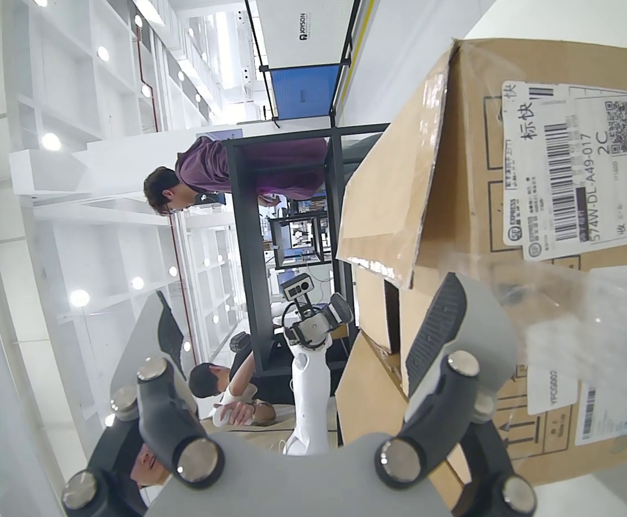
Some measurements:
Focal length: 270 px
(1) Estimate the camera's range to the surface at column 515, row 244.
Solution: ~0.130 meters
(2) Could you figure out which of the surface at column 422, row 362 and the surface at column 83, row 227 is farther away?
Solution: the surface at column 83, row 227
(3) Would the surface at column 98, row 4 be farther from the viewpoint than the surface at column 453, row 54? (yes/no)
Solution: yes
